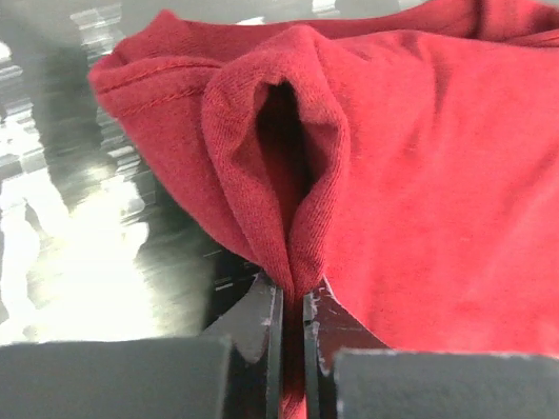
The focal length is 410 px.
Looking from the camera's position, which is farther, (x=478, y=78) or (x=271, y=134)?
(x=478, y=78)

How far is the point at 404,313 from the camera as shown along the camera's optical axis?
0.633 ft

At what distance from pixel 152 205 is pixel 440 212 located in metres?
0.137

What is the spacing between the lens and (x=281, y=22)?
0.179 meters

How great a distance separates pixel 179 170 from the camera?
0.124 m

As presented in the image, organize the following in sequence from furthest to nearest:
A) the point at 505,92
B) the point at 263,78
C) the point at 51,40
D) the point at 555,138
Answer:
1. the point at 555,138
2. the point at 505,92
3. the point at 51,40
4. the point at 263,78

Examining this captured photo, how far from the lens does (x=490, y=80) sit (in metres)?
0.187

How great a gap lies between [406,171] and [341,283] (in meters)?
0.058

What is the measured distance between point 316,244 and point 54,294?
140mm

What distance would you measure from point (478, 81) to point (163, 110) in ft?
0.466

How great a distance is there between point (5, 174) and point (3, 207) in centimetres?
1.4

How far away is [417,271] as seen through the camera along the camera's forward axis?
0.193 m

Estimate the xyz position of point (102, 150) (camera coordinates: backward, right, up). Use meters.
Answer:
(-0.184, -0.077, 0.026)

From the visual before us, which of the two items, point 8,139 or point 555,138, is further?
point 555,138

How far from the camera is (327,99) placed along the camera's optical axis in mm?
117

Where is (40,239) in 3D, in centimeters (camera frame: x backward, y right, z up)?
(-18.4, -10.5, -1.3)

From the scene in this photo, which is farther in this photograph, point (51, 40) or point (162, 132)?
point (51, 40)

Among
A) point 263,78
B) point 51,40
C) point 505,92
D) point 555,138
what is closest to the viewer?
point 263,78

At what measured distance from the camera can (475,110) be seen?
0.187 meters

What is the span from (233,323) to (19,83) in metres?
0.145

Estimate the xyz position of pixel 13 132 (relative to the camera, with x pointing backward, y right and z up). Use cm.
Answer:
(-17.3, -10.9, 3.2)

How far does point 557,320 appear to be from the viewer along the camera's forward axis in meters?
0.242

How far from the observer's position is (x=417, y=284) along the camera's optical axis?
194mm
